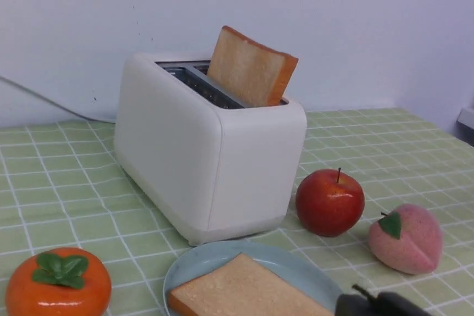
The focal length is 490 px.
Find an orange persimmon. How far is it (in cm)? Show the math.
Location: (59, 287)
Opposite edges: (6, 311), (110, 280)
Size in the image = √((110 − 6)² + (311 − 280)²) = 109 px
Actual size ≈ 8.8 cm
Distance from the camera = focal length × actual size / size in the image = 490 × 8.8 / 109 = 39.6 cm
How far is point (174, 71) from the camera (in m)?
0.584
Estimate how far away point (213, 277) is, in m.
0.493
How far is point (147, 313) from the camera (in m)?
0.470
